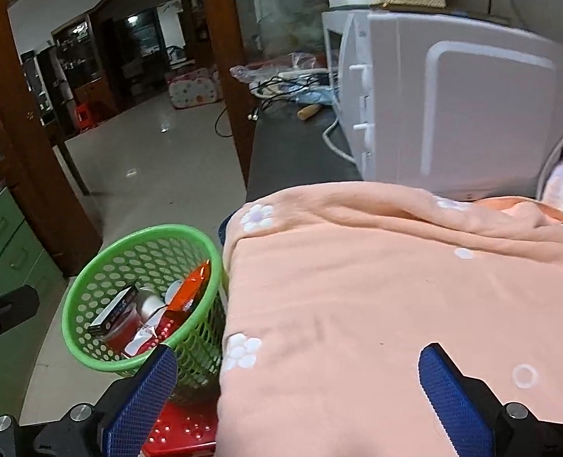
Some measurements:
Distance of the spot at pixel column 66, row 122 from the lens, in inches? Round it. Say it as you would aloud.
one hundred fifty-eight inches
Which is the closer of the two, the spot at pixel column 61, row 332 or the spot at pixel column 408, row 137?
the spot at pixel column 408, row 137
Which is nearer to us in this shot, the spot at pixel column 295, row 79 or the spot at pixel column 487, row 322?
the spot at pixel column 487, row 322
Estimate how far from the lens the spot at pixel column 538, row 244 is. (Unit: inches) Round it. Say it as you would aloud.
eleven inches
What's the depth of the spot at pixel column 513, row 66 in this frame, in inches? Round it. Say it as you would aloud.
ten inches
